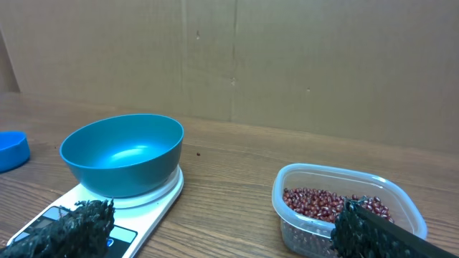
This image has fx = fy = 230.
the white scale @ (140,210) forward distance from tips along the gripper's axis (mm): 165
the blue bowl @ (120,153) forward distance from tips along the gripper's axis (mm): 271
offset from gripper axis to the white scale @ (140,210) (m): 0.12 to the left, 0.16 down
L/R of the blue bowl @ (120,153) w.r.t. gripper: left
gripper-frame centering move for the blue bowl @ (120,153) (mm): 186 to the left, 133 down
